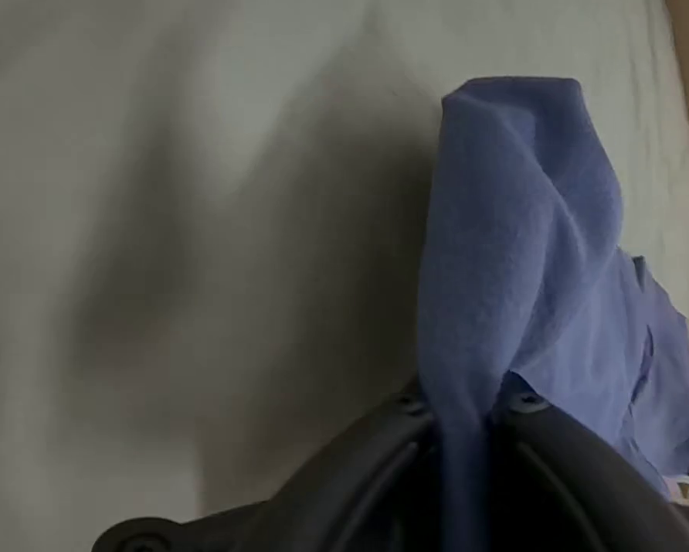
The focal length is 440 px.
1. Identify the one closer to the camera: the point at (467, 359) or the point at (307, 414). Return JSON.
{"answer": "point at (467, 359)"}
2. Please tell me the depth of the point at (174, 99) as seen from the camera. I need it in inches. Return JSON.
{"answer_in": 4.0}
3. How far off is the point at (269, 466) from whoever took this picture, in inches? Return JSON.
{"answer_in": 4.6}
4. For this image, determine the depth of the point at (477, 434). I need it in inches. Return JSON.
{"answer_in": 3.5}
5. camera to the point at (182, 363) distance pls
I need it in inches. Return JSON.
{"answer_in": 4.1}
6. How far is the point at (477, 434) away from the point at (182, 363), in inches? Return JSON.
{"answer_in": 2.7}
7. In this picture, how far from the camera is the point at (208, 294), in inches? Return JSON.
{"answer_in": 4.3}
